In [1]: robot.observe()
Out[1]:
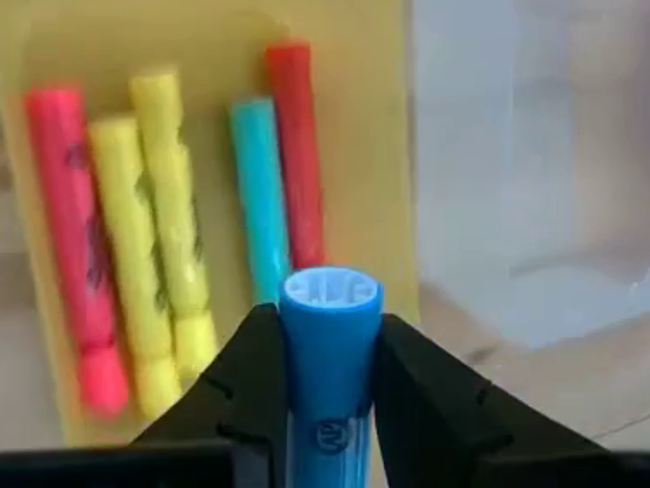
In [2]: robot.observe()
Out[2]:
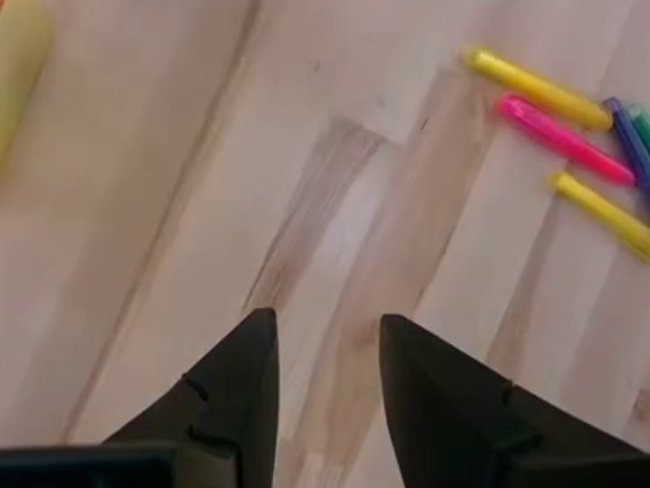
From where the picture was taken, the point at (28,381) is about 27.1 centimeters away.
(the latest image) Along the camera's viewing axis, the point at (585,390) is 31.7 centimeters out.
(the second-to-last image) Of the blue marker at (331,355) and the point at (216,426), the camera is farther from the blue marker at (331,355).
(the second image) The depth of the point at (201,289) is 28.4 centimeters.
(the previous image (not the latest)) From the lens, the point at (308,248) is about 23.6 centimeters away.
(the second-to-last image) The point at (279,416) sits 6.8 centimeters from the camera.
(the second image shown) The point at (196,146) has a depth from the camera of 28.3 centimeters.
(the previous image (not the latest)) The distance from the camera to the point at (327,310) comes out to 9.1 centimeters.
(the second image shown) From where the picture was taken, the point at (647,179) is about 31.2 centimeters away.
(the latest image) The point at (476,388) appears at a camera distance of 7.6 centimeters.
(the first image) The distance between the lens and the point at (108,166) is 19.1 centimeters.
